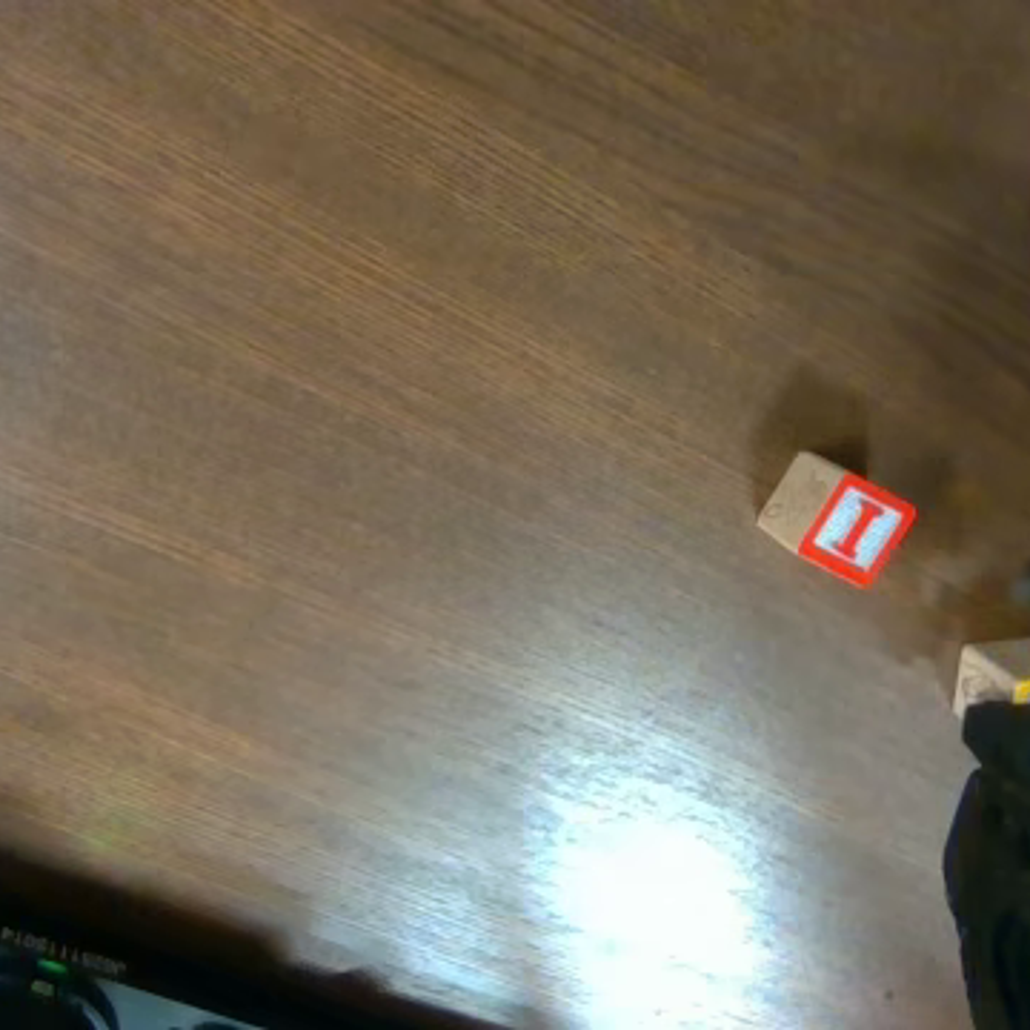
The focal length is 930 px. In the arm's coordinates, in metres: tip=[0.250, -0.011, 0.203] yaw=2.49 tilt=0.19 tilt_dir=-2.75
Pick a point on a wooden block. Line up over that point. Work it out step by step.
Wooden block: pixel (1014, 670)
Spot straight below the gripper: (367, 429)
Error right in the image: about 0.232 m
Error up in the image: about -0.088 m
Image right, in the arm's axes = (cos(yaw), sin(yaw)) = (cos(2.49), sin(2.49)) = (-0.795, 0.606)
Image up, in the arm's axes = (-sin(yaw), cos(yaw)) = (-0.606, -0.795)
Move = error right * image right + error up * image up = 0.232 * (-0.795, 0.606) + (-0.088) * (-0.606, -0.795) = (-0.131, 0.211) m
Target = tip + move = (0.250, -0.011) + (-0.131, 0.211) = (0.119, 0.200) m
Length of the move = sqrt((-0.131)^2 + 0.211^2) = 0.248 m
Already lined up (within 0.02 m)? 0.248 >= 0.02, so no
